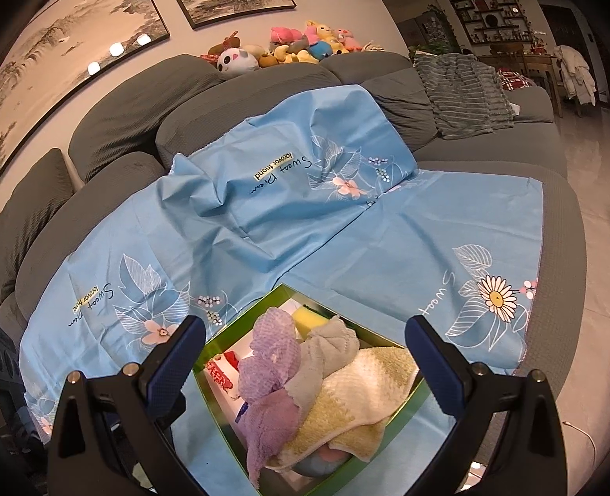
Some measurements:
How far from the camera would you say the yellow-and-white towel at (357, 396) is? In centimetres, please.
17.0 cm
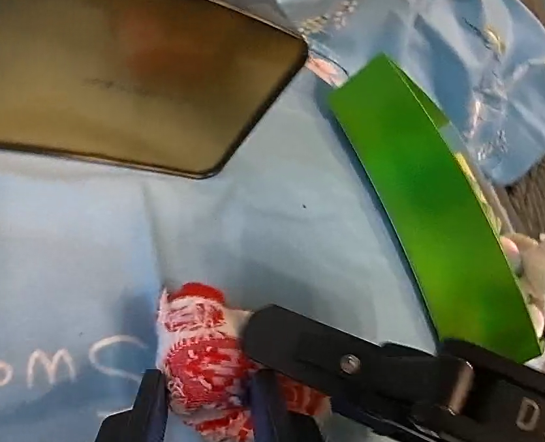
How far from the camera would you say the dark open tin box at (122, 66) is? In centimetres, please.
13.4 cm
